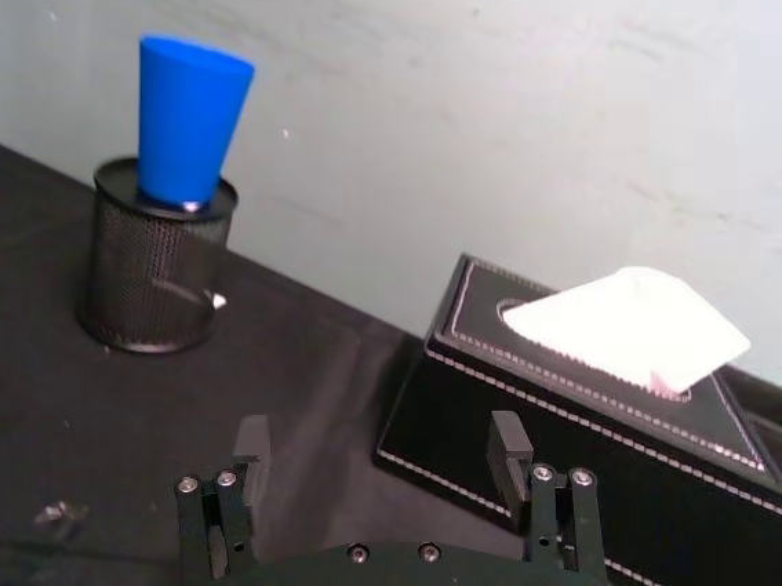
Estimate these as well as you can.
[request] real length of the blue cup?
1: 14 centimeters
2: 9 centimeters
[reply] 2
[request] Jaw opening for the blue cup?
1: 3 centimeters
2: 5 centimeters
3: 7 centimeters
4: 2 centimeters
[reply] 2
